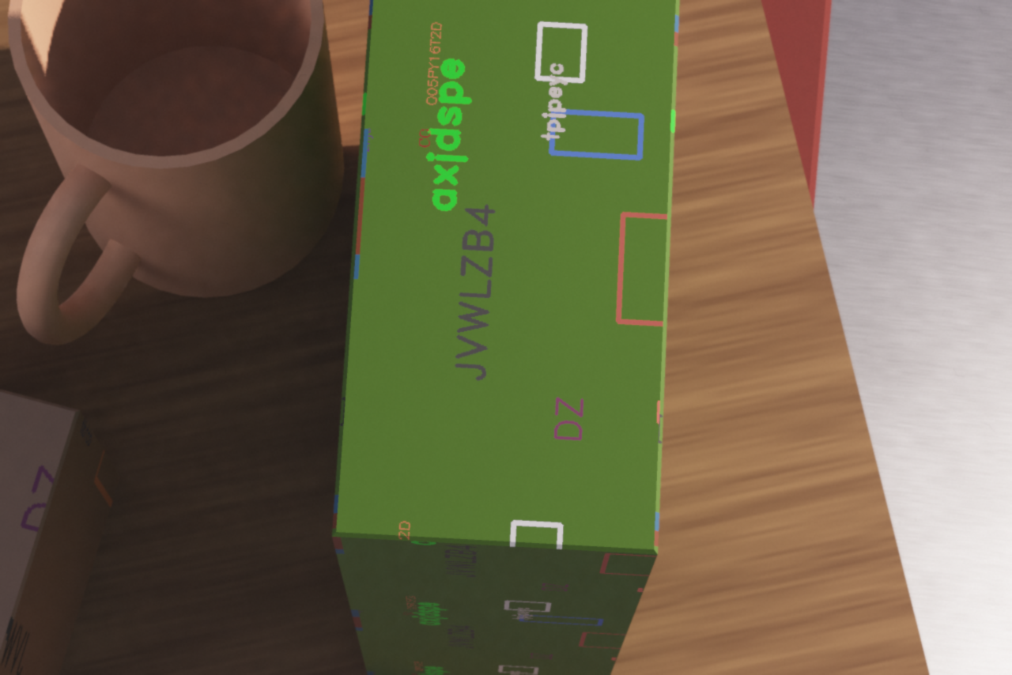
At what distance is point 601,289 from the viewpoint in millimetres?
540

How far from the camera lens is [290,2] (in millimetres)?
700

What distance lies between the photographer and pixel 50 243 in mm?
653

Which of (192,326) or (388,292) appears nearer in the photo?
(388,292)

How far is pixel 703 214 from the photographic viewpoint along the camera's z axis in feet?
2.486

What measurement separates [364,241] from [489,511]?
0.198ft

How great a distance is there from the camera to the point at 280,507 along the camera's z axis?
2.411 feet

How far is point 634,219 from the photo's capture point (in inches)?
21.41

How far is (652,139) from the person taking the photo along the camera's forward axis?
21.59 inches

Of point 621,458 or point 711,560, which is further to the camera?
point 711,560

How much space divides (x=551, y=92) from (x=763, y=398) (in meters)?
0.214

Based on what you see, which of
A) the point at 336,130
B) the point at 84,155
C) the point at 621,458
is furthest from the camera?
the point at 336,130

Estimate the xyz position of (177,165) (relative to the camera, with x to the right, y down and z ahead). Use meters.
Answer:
(-0.077, -0.041, 0.640)

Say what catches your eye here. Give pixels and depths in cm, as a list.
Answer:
- mug (175, 107): 75.9 cm

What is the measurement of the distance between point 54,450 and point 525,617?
126mm

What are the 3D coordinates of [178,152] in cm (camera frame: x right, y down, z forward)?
(-9.1, -5.2, 75.6)

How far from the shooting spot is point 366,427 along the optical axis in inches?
20.96

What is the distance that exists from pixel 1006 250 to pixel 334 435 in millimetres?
878
